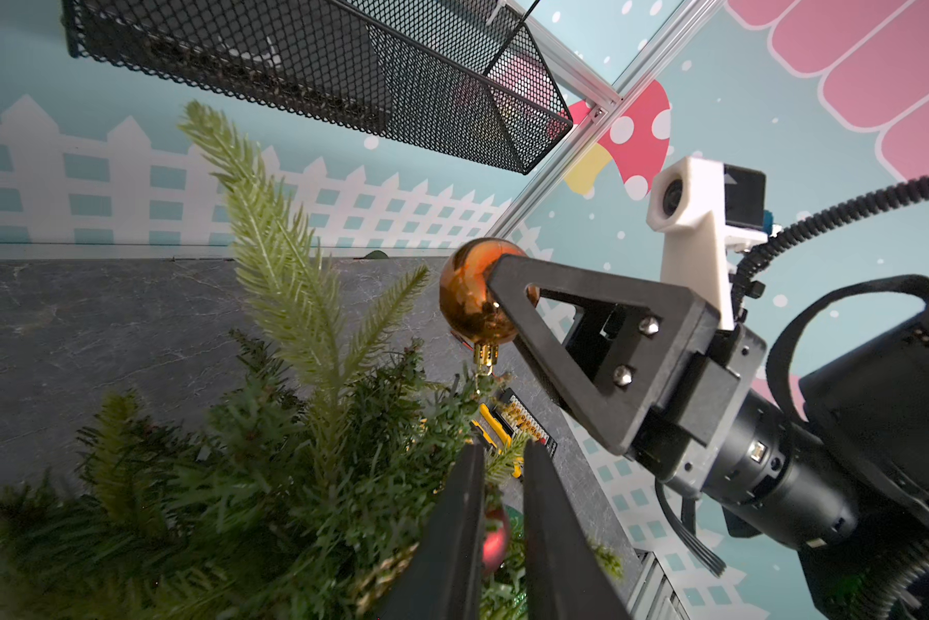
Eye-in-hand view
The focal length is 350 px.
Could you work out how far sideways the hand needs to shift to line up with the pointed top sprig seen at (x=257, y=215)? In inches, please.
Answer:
Left by 3.4 in
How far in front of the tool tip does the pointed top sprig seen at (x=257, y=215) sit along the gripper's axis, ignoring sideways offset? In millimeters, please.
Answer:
Approximately 61 mm
